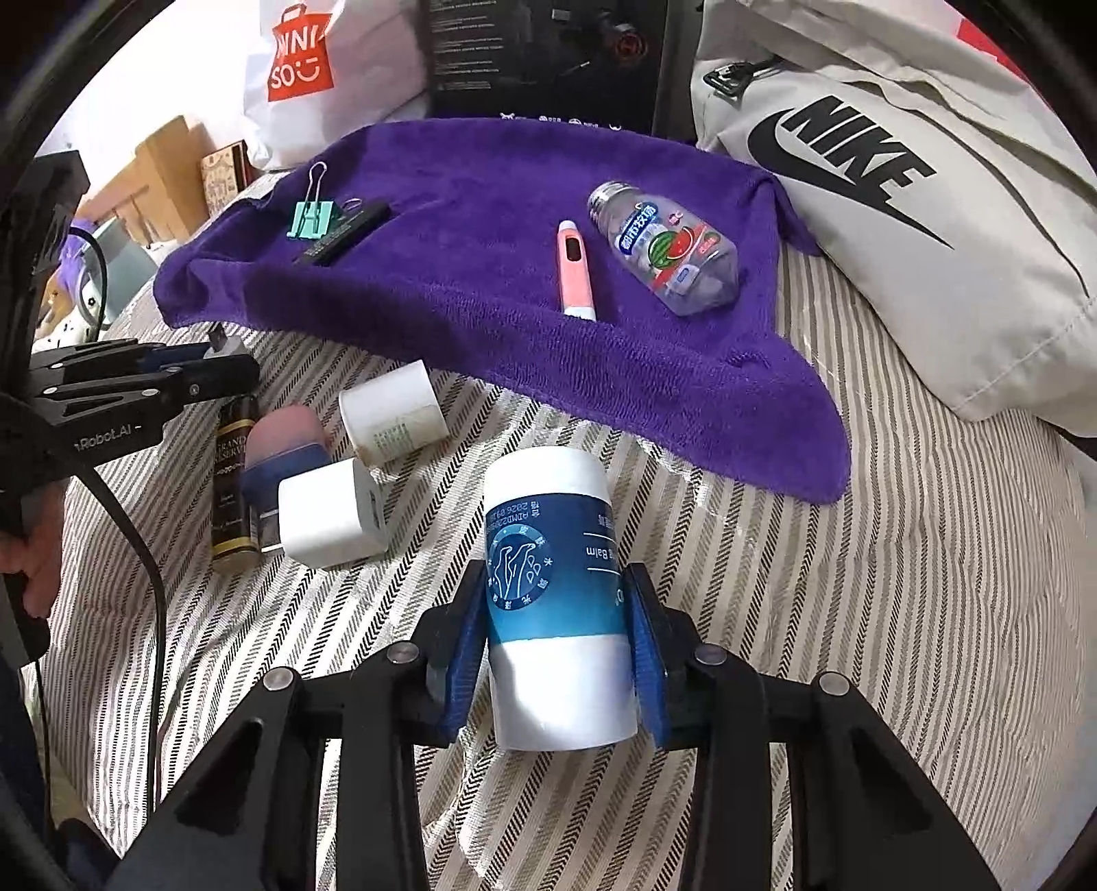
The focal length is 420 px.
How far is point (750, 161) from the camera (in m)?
0.201
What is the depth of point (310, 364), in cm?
16.7
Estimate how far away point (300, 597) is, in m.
0.120
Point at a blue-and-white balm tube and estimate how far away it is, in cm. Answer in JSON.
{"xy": [557, 639], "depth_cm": 8.2}
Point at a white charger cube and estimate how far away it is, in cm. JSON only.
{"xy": [329, 508], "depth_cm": 10.6}
